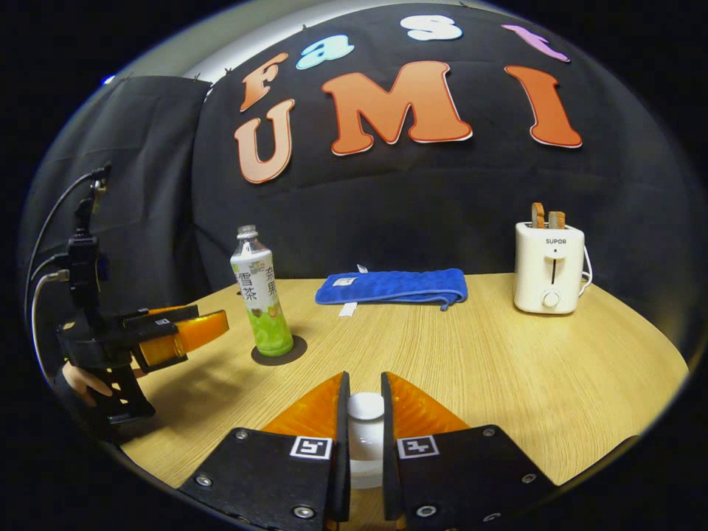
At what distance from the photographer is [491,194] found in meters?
0.483

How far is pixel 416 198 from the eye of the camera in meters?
0.568

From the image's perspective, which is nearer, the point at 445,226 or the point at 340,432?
the point at 340,432

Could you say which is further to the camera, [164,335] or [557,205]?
[557,205]

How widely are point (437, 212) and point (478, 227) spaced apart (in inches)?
4.40

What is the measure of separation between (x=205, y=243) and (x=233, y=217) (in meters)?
0.213

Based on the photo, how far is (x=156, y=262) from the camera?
716 millimetres

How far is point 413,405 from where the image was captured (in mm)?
97

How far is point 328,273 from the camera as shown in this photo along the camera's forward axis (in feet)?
2.471

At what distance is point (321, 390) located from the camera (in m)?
0.118

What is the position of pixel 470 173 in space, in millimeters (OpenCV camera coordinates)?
(282, -256, 487)

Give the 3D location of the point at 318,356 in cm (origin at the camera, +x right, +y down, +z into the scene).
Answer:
(-5.2, 14.8, 31.5)

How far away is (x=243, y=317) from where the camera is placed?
499 millimetres

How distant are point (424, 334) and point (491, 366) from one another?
0.131 m

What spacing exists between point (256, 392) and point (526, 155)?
2.427 ft

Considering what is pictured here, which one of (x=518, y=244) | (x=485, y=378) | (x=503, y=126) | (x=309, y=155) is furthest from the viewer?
(x=309, y=155)

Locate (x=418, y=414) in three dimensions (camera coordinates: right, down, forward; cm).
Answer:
(3.0, 8.0, 8.8)

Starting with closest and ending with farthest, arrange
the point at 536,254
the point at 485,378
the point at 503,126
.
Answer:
the point at 485,378 → the point at 536,254 → the point at 503,126

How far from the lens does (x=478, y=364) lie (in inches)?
9.34

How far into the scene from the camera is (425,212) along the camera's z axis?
22.42 inches

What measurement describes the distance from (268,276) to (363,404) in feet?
0.768

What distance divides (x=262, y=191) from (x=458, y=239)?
653 millimetres

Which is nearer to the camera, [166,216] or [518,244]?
[518,244]
